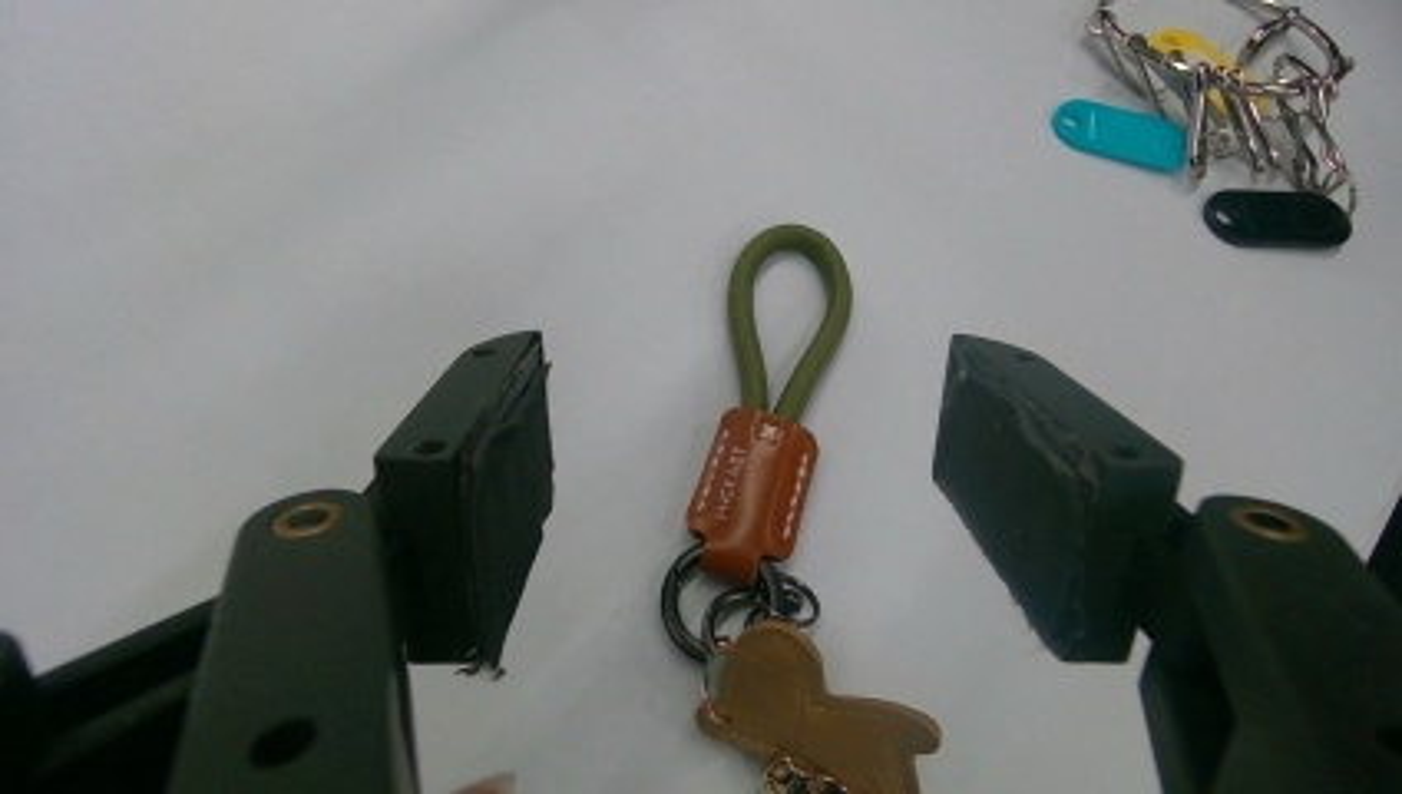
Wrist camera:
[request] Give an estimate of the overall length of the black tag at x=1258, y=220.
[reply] 1.9 inches.
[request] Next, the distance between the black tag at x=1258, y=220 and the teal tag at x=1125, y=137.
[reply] 1.9 inches.
